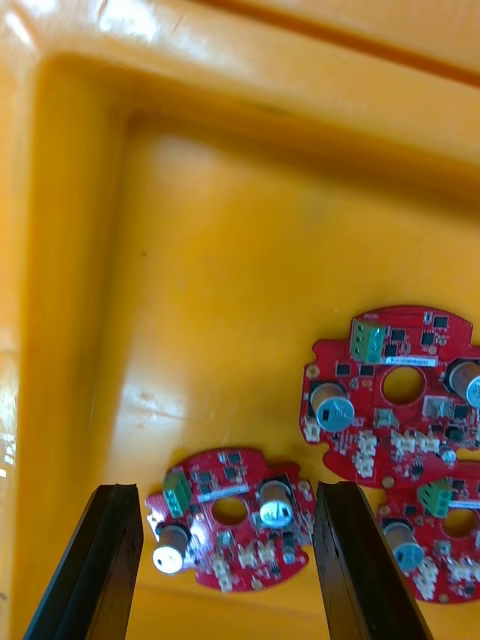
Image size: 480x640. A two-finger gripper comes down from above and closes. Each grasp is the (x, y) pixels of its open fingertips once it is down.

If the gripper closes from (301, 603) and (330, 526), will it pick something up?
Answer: No

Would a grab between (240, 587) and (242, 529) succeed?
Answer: Yes

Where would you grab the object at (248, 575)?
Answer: [[213, 595], [229, 516]]

